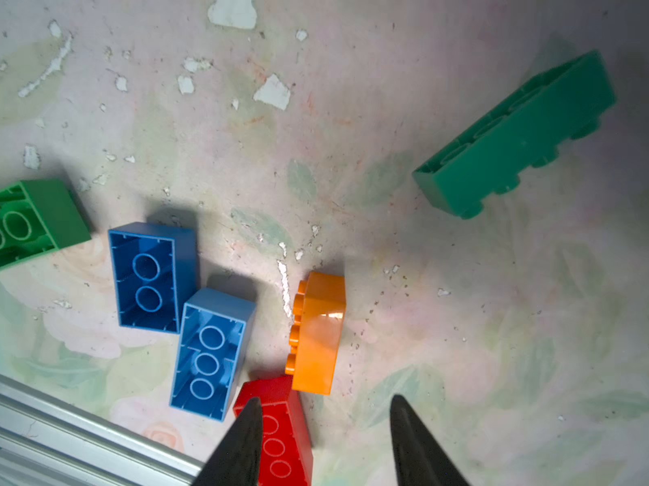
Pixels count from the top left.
How much further from the camera does the spot at pixel x=133, y=427 appear to be than the spot at pixel x=56, y=45? In inches, please. No need to be exact.
Answer:
2
Could you estimate how far the spot at pixel x=521, y=162 is from the camera? In inches, please. No need to be exact.
Answer:
4
Report the point-to-point distance between the spot at pixel x=521, y=162 and the spot at pixel x=133, y=427. In inches, please. No need to be exact.
Answer:
11
Could you check which is nearer to the camera, the spot at pixel x=153, y=352 or the spot at pixel x=119, y=65?
Answer:
spot at pixel x=119, y=65
